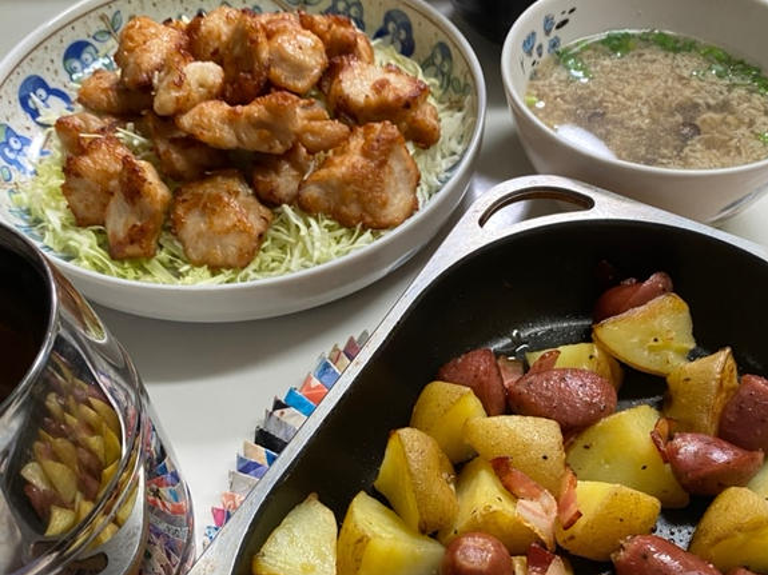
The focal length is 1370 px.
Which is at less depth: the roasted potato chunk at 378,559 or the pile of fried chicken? The roasted potato chunk
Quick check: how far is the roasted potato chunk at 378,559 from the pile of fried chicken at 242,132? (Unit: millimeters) About 214mm
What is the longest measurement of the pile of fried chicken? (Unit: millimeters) About 164mm
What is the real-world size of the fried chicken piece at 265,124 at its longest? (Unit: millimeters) About 74mm
